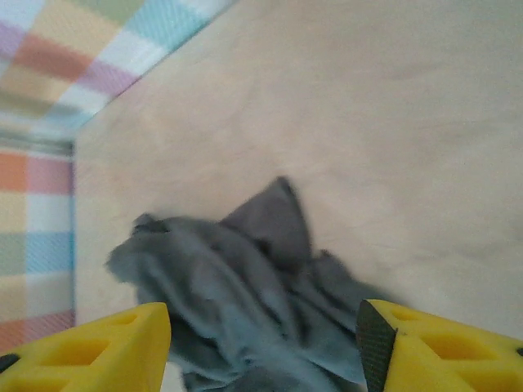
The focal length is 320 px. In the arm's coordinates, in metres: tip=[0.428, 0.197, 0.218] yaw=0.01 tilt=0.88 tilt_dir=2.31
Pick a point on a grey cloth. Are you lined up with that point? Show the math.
Grey cloth: pixel (262, 310)
Spot straight below the gripper: (427, 271)
Offset right in the picture ≈ -0.123 m
Offset up in the picture ≈ -0.035 m
Picture right, in the arm's axes = (cos(yaw), sin(yaw)) = (cos(0.01), sin(0.01)) = (1.000, 0.010)
Picture up, in the arm's axes = (-sin(yaw), cos(yaw)) = (-0.010, 1.000)
Move = offset right * picture right + offset up * picture up = -0.123 * (1.000, 0.010) + (-0.035) * (-0.010, 1.000) = (-0.123, -0.036) m
Goal = tip + move = (0.428, 0.197) + (-0.123, -0.036) = (0.305, 0.161) m
Distance to move = sqrt((-0.123)^2 + (-0.036)^2) = 0.128 m
Lined up (within 0.02 m)? 0.128 >= 0.02, so no
